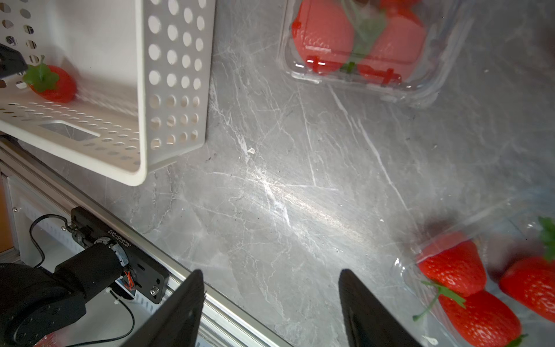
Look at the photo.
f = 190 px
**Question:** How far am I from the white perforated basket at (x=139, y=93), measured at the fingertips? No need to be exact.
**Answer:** The white perforated basket at (x=139, y=93) is located 13 centimetres from the end effector's fingertips.

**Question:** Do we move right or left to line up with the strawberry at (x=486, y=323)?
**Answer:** To reach the strawberry at (x=486, y=323), the hand has to go right.

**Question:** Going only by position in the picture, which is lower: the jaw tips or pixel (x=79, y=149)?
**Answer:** The jaw tips are lower in the picture.

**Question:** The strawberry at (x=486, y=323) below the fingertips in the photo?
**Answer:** Yep.

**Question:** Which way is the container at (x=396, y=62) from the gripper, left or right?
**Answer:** For alignment with the container at (x=396, y=62), the direction of travel is right.

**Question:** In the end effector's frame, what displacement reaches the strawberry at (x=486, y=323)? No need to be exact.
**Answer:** In the end effector's own frame, reaching the strawberry at (x=486, y=323) takes a move of 15 centimetres to the right, 7 centimetres down and 2 centimetres forward.

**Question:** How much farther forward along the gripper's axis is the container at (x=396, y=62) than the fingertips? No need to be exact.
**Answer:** Along the tool axis, the container at (x=396, y=62) sits beyond the tool tip by 6 centimetres.

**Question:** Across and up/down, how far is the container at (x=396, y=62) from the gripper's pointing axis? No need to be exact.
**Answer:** The sideways and vertical offset from the gripper's axis to the container at (x=396, y=62) is 7 centimetres to the right and 9 centimetres up.

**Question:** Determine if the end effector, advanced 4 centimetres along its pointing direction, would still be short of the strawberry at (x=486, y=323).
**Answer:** nope

